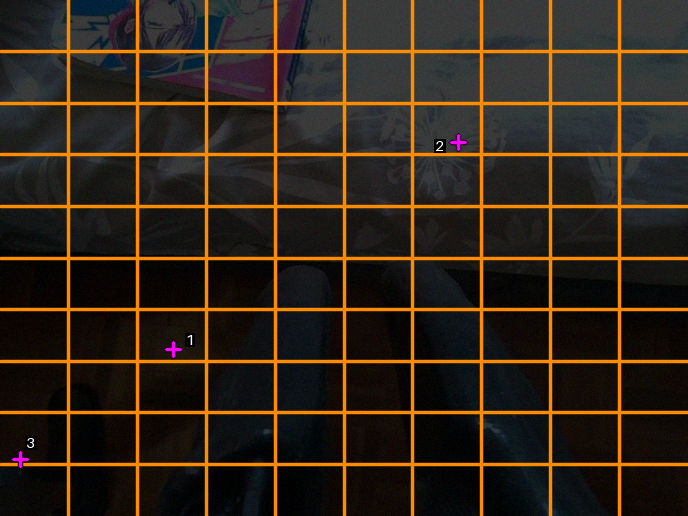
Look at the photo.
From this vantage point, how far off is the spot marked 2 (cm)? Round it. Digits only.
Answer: 30
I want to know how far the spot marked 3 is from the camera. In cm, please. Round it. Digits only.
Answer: 67
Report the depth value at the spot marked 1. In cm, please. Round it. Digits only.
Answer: 70
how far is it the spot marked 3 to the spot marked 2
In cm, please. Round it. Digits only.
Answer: 81
